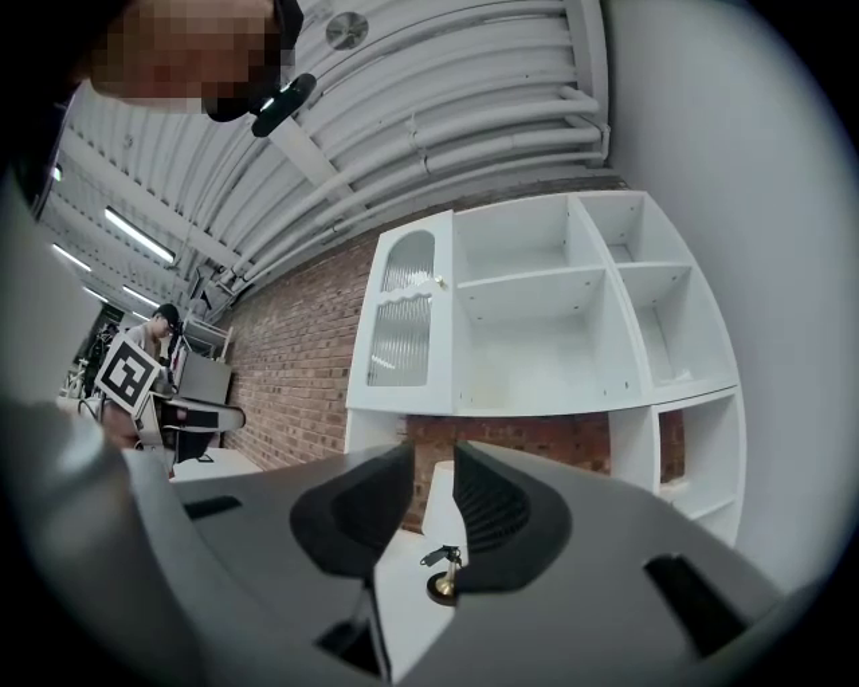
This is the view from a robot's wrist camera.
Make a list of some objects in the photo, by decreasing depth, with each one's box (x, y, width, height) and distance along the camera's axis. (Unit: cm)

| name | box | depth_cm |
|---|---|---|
| white cabinet | [452, 195, 190, 221] | 64.5 |
| white cabinet | [348, 212, 106, 203] | 51.1 |
| white table lamp | [421, 460, 46, 145] | 36.4 |

